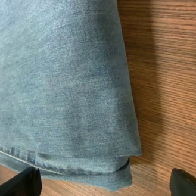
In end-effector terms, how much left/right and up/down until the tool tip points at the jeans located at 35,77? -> 72 mm to the left and 15 mm up.
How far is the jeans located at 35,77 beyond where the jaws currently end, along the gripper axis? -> About 121 mm along the axis.
